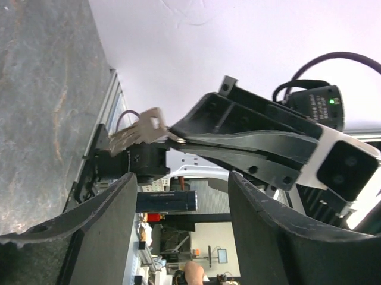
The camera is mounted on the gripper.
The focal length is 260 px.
- L/R of the small key near <139, 131> w.r.t. gripper: left
- remaining stroke from fingertips to the small key near <139, 131>: 1 in
